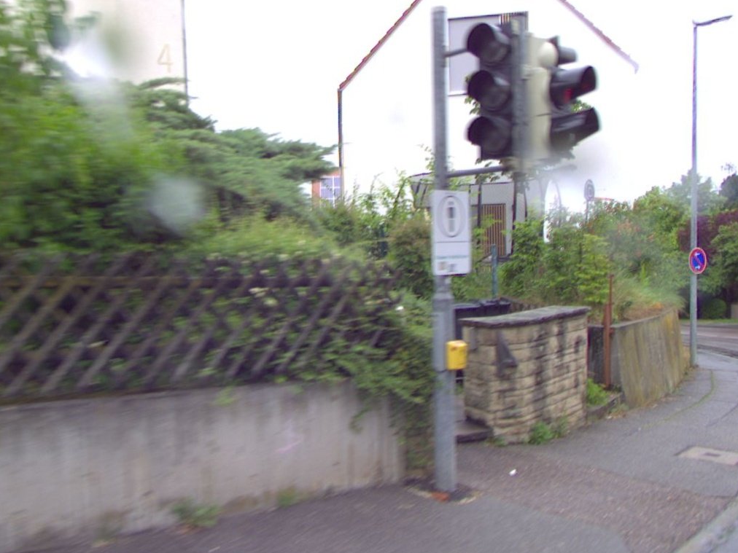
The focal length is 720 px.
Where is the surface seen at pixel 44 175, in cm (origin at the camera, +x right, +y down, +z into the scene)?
(-196, -59, 420)

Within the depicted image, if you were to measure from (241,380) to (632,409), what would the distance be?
6.85 m

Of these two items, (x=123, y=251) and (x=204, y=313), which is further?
(x=204, y=313)

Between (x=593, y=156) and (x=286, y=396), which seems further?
(x=593, y=156)

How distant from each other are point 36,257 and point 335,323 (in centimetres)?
210

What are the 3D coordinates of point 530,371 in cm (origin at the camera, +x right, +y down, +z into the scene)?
(160, 93, 756)

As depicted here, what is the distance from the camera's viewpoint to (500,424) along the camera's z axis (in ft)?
24.3

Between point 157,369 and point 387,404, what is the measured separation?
78.4 inches

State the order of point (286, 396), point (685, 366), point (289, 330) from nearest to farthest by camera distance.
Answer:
point (286, 396) → point (289, 330) → point (685, 366)

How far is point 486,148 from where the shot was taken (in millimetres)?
4921

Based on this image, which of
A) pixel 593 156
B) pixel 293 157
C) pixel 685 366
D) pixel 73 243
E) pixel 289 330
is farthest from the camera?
pixel 593 156

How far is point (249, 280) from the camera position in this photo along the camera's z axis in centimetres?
459

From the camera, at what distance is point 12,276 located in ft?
11.8

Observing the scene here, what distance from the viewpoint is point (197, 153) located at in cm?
735

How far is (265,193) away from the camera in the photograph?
24.4ft

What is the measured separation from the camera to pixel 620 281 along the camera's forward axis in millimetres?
12018

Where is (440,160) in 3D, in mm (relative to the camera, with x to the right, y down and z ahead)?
(506, -820, 5521)

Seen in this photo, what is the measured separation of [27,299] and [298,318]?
210cm

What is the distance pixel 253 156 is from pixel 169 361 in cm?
563

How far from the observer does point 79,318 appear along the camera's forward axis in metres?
4.62

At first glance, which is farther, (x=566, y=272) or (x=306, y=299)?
(x=566, y=272)

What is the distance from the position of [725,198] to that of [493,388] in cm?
6379

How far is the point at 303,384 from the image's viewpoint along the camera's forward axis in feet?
16.0
